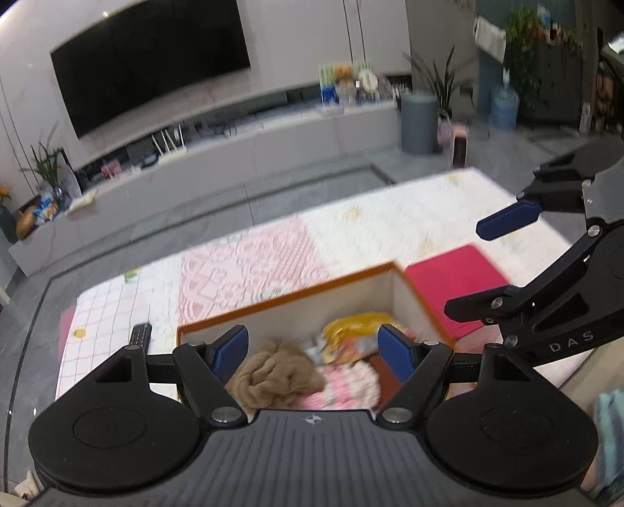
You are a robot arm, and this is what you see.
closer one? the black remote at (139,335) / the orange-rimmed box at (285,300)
the orange-rimmed box
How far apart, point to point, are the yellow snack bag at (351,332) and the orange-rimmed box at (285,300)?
9 cm
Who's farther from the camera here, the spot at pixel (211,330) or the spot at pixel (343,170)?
the spot at pixel (343,170)
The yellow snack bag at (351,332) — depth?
34 cm
